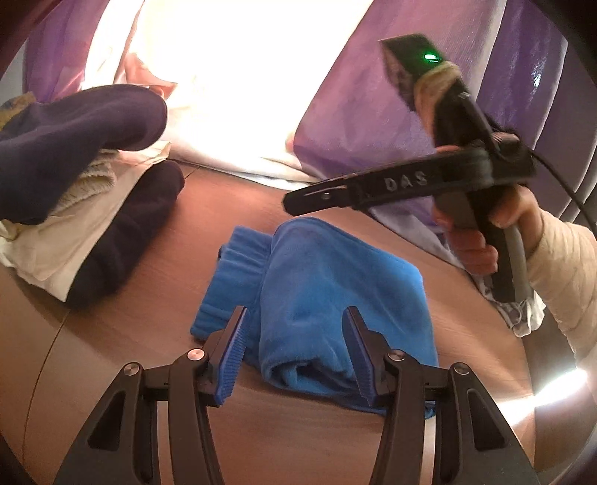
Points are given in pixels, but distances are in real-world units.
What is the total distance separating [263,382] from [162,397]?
0.418ft

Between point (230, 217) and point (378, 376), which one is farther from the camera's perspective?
point (230, 217)

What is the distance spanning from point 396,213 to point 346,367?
37.2 cm

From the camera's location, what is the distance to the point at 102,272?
14.3 cm

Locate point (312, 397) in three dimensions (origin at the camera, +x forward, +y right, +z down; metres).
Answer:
(0.176, 0.015, 0.133)

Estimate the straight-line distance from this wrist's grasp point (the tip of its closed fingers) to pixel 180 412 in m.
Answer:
0.091

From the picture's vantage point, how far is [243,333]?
104mm

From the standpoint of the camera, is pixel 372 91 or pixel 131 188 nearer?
pixel 131 188

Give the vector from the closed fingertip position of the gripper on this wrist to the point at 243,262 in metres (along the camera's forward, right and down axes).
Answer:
(0.064, -0.045, -0.025)

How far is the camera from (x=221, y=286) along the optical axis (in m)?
0.176

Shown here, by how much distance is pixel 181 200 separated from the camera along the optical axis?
11.06 inches

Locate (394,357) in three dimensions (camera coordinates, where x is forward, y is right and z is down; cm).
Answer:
(7.2, 3.7, 4.0)

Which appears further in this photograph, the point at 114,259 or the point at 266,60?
the point at 266,60

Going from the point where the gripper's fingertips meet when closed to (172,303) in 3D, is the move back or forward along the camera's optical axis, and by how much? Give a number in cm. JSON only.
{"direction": "forward", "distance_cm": 5.7}

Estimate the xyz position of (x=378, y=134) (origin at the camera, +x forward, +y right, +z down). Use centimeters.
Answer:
(29.4, 12.4, -17.6)

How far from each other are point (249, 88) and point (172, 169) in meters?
0.186

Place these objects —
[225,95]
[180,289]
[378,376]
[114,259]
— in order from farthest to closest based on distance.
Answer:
[225,95], [180,289], [114,259], [378,376]

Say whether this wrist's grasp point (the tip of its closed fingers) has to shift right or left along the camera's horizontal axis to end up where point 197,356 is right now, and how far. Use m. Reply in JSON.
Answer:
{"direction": "left", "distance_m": 0.037}

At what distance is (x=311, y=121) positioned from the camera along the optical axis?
32.9 cm

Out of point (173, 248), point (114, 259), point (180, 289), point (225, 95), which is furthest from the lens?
point (225, 95)

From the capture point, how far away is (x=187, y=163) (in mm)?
341

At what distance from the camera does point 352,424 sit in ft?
0.544

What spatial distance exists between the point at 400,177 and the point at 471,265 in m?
0.097

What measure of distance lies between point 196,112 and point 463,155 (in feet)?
1.361

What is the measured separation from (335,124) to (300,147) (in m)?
0.080

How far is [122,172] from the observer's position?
0.158m

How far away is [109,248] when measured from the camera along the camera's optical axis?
148mm
